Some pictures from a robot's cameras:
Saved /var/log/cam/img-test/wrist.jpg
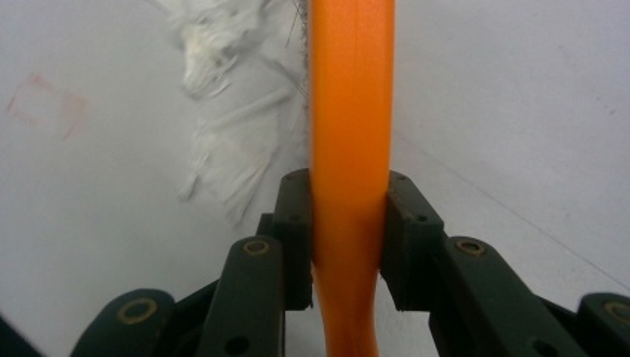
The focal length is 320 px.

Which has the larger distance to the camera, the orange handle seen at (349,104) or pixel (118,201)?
Pixel (118,201).
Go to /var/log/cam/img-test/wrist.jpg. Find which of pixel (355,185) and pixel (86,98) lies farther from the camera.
Pixel (86,98).
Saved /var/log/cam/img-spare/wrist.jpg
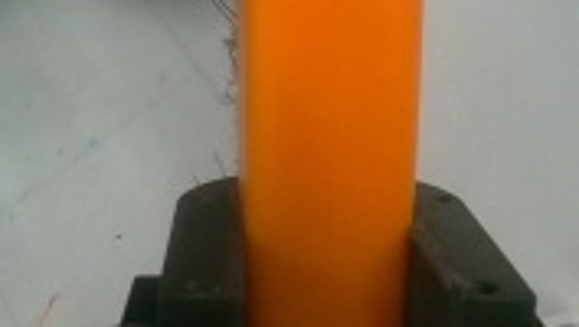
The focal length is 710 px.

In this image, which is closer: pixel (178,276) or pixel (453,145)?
Pixel (178,276).
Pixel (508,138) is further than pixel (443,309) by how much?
Approximately 124 millimeters.
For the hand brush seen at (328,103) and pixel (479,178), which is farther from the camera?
Pixel (479,178).
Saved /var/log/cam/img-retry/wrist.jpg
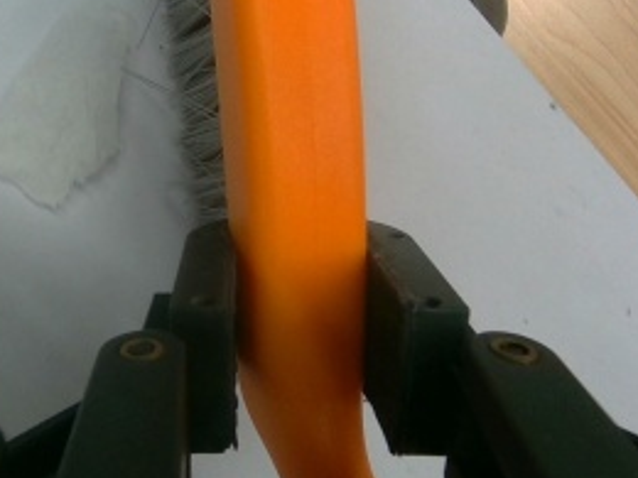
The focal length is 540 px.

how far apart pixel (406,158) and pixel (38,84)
Approximately 117 millimeters.
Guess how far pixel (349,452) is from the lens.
Approximately 96 millimeters.
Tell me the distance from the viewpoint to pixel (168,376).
Approximately 64 millimeters.
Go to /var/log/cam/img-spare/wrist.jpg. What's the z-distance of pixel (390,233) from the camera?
Approximately 89 millimeters.
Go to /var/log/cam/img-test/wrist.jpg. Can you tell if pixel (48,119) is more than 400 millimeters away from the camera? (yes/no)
No.
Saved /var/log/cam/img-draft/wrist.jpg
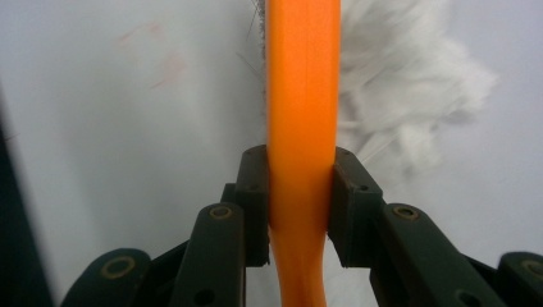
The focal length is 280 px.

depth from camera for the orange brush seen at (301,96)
Approximately 84 millimeters.
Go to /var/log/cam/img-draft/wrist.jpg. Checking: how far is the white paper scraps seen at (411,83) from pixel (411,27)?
Approximately 40 millimeters.
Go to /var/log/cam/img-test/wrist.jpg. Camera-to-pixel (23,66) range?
Approximately 190 millimeters.
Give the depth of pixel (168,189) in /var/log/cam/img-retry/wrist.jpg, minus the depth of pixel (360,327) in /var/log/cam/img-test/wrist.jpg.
56 millimeters.
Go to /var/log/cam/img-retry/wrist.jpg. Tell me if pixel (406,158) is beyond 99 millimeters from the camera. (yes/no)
Yes.
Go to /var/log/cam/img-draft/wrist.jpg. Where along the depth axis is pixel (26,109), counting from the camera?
Approximately 172 millimeters.
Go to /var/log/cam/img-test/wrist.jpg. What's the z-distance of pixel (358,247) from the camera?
Approximately 90 millimeters.
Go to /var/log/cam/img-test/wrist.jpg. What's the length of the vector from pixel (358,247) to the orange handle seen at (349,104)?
Approximately 39 millimeters.
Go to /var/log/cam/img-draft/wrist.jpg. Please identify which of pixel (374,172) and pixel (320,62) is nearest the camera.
Pixel (320,62).
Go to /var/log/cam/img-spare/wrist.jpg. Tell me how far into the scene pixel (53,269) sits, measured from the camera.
Approximately 215 millimeters.
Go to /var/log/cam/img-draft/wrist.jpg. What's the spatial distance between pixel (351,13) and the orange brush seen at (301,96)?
Approximately 124 millimeters.
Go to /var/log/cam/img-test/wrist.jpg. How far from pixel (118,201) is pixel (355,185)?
Approximately 146 millimeters.
